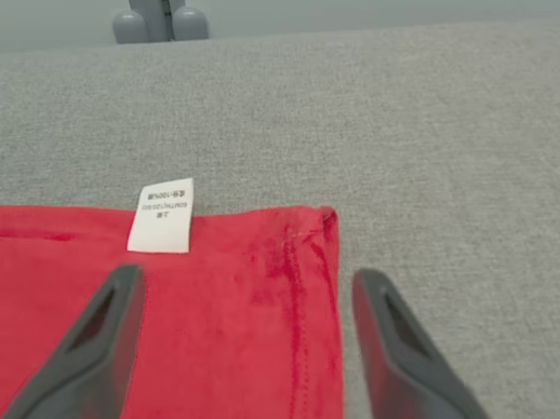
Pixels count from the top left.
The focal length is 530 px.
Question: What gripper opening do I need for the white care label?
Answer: about 0.023 m

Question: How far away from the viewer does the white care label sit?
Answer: about 0.218 m

